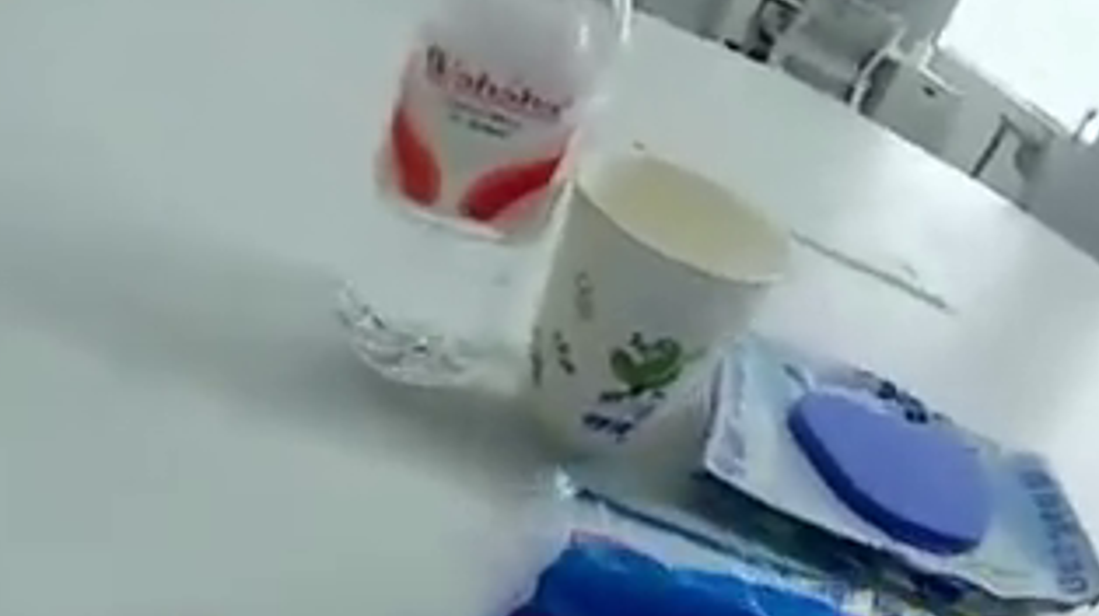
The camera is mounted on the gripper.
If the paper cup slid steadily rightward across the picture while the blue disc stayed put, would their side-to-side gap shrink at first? yes
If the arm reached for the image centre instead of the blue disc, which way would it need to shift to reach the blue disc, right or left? right
